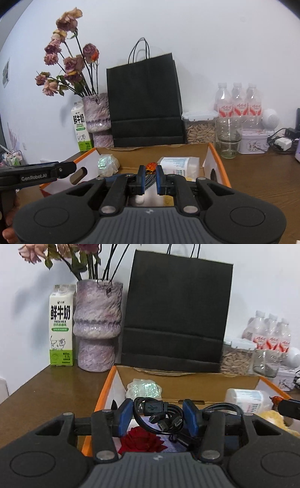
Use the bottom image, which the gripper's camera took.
Does the surface at [181, 344] lie beyond 20 cm of the camera?
Answer: yes
Estimate the camera's range to the surface at [180, 346].
Answer: 44.8 cm
Which is further into the scene, the surface at [130, 407] or the surface at [187, 317]?
Answer: the surface at [187, 317]
